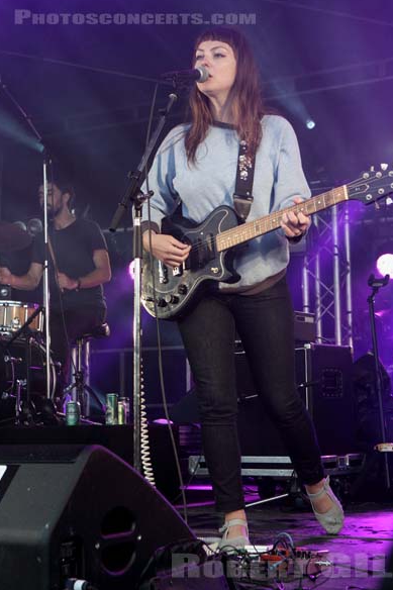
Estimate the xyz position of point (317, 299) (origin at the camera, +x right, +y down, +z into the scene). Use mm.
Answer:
(1483, 56, 9069)

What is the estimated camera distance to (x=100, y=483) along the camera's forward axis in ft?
5.45

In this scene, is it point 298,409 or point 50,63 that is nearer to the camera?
point 298,409

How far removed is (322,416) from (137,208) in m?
2.28

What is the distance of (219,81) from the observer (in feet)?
10.1

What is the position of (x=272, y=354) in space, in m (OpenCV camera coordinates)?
(0.29, 0.23, 2.88)

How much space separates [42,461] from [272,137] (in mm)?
1808

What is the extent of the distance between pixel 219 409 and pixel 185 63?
5975 mm

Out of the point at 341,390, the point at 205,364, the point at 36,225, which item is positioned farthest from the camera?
the point at 36,225

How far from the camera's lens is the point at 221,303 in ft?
9.66

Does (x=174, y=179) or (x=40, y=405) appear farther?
(x=40, y=405)

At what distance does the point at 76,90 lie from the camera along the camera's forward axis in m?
8.69

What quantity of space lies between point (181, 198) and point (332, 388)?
2.20m

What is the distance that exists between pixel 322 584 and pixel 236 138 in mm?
1737

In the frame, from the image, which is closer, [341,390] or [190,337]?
[190,337]

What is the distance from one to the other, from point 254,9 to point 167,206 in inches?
181

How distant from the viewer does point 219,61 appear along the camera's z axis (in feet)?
10.1

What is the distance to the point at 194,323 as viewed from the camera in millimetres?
2931

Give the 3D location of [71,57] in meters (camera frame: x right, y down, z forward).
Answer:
(-1.33, -2.53, 7.89)

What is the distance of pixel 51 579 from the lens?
1498mm

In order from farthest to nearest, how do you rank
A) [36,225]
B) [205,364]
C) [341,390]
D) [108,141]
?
[108,141], [36,225], [341,390], [205,364]

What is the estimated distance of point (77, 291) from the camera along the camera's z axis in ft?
20.1

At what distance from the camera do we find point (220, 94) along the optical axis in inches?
123
